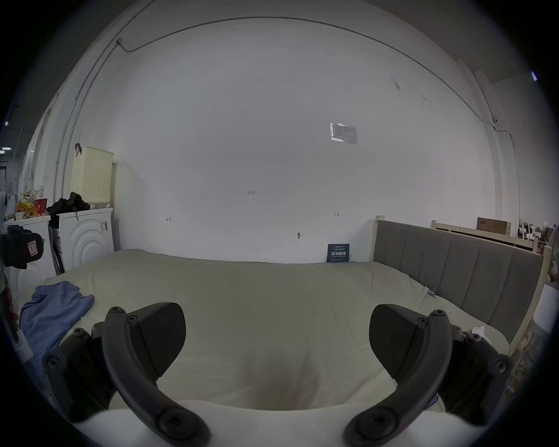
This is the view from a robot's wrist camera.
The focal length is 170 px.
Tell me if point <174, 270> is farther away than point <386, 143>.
no
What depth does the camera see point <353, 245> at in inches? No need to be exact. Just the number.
46
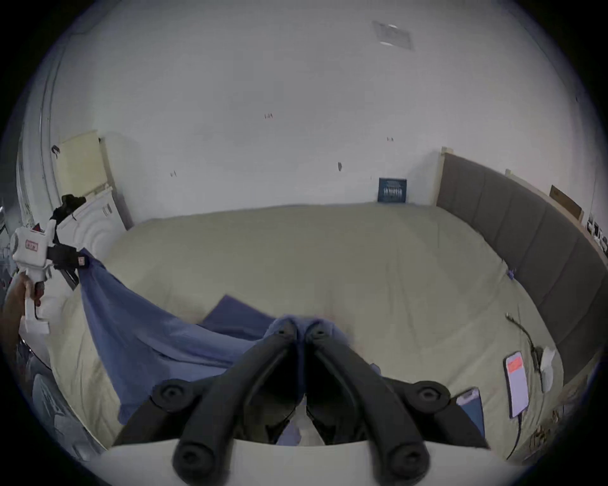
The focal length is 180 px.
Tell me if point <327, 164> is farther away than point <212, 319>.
yes
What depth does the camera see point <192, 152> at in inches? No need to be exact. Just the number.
31
